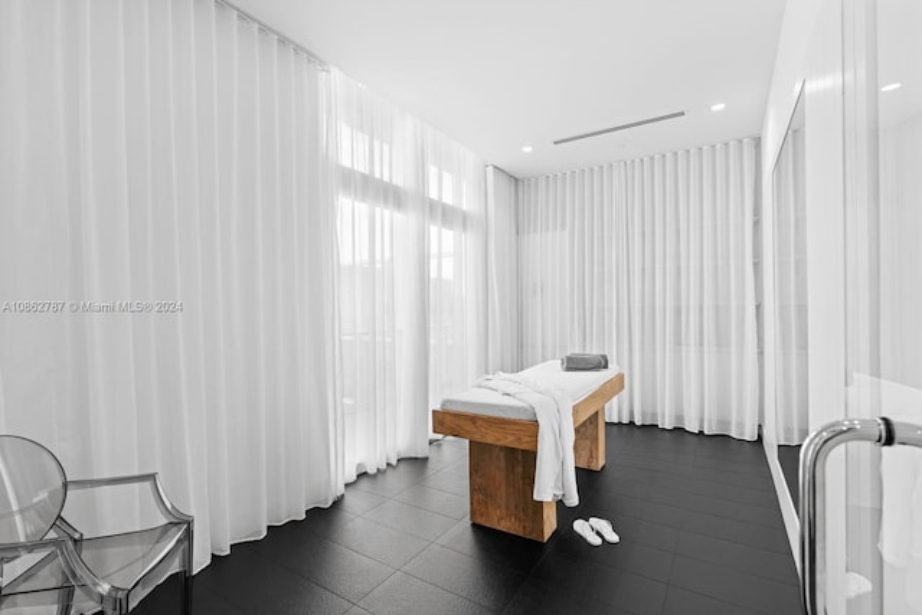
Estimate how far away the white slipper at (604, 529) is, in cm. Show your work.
Opposite edges: (594, 517), (615, 544)
Real size across the line of sight ~ 19.3 cm
Apparent size = sqrt((615 - 594)**2 + (544 - 517)**2) = 34 px
Focal length ~ 450 px
Distance = focal length * real size / apparent size = 450 * 19.3 / 34 = 255.4 cm
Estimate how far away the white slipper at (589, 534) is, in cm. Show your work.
Opposite edges: (574, 520), (601, 545)
Real size across the line of sight ~ 20.2 cm
Apparent size = sqrt((601 - 574)**2 + (545 - 520)**2) = 37 px
Distance = focal length * real size / apparent size = 450 * 20.2 / 37 = 245.7 cm
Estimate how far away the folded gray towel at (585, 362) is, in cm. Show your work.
Opposite edges: (560, 362), (609, 361)
Real size across the line of sight ~ 38.3 cm
Apparent size = sqrt((609 - 560)**2 + (362 - 361)**2) = 49 px
Distance = focal length * real size / apparent size = 450 * 38.3 / 49 = 351.7 cm
